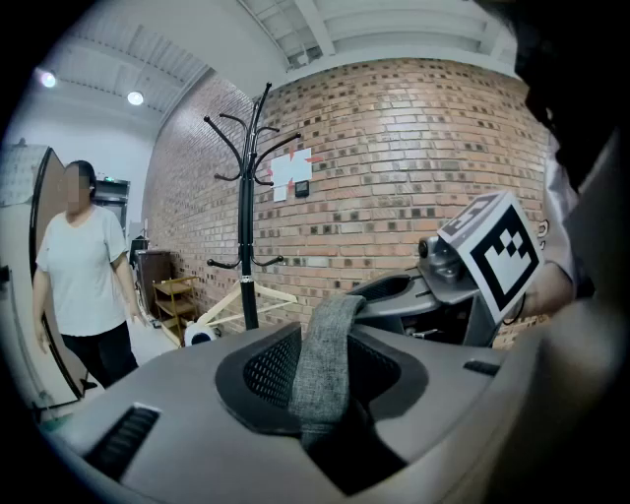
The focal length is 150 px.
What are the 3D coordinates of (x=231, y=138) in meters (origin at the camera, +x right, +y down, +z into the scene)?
(-0.762, -1.015, 1.041)

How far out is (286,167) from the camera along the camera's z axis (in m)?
0.838

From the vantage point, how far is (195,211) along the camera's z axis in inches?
50.65

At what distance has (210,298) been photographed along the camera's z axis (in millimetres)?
1248

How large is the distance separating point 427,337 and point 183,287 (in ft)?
6.177

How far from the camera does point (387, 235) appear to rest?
66.1cm

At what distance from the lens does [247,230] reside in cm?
47.7

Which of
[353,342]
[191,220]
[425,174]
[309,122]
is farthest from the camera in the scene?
[191,220]

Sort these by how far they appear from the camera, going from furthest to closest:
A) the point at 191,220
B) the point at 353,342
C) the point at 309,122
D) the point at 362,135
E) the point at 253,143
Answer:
the point at 191,220
the point at 309,122
the point at 362,135
the point at 253,143
the point at 353,342

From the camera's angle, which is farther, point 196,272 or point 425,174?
point 196,272

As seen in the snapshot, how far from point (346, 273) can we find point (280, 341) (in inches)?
27.14

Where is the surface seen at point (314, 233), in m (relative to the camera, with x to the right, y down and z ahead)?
(-0.010, -0.092, 0.799)

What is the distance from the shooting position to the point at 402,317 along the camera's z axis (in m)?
0.098

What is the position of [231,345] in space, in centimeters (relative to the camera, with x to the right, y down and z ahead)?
(-4.7, 5.3, 6.8)

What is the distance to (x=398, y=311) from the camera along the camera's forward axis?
98mm

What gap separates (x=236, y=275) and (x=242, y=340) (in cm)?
114.4

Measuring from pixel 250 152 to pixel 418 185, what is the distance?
73.8 centimetres

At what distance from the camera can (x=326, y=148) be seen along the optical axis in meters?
0.744

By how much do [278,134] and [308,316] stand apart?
1222 mm

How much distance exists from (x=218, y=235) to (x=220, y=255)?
0.556 ft

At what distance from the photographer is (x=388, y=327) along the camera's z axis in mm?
99

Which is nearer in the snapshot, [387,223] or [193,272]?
[387,223]

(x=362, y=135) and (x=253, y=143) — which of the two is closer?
(x=253, y=143)
